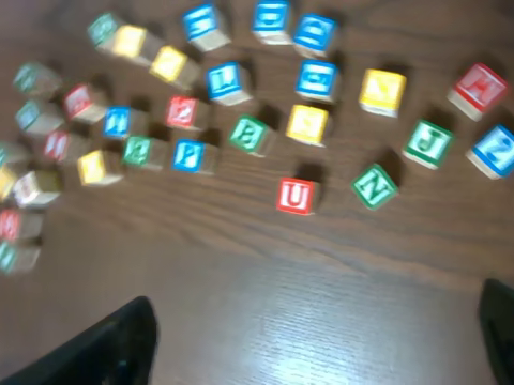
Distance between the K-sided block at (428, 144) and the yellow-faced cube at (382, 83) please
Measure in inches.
2.6 in
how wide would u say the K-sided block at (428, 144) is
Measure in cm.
3.1 cm
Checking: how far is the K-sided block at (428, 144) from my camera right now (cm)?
28.4 cm
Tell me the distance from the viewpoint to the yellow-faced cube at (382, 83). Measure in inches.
11.7 in
